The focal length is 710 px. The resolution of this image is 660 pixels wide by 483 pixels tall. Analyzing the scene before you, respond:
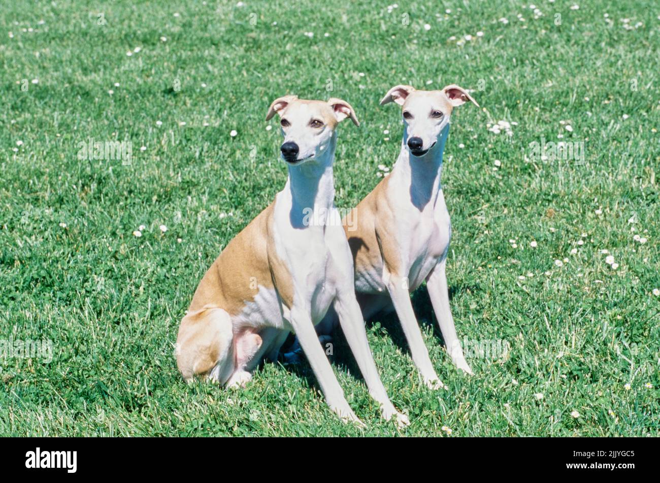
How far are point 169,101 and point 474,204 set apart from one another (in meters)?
4.20

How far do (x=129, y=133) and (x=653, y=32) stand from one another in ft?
23.7

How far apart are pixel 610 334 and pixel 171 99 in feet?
20.0

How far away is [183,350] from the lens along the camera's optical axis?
4.47 m

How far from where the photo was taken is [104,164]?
23.7 ft

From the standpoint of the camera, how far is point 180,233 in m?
6.25

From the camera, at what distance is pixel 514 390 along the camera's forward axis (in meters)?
4.33

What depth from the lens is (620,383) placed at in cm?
433

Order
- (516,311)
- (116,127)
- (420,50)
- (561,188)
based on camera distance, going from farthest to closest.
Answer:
(420,50) → (116,127) → (561,188) → (516,311)

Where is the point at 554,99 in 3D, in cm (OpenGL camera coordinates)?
(258, 164, -823)

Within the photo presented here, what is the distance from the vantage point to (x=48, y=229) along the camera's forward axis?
20.4ft

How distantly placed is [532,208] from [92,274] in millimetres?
3823

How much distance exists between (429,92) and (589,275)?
199 centimetres

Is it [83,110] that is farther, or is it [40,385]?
[83,110]

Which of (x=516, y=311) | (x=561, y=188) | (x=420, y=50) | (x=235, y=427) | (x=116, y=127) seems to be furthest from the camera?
(x=420, y=50)

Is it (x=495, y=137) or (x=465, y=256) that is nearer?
(x=465, y=256)

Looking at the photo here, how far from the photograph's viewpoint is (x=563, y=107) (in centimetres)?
808

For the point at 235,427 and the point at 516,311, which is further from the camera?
the point at 516,311

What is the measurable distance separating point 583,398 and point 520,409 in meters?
0.39

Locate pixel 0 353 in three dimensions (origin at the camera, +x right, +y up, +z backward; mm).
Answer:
(-2246, -761, -4867)

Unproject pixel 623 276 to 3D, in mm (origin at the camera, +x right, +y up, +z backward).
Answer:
(2212, -260, -5391)

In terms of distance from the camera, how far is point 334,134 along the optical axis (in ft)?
13.4
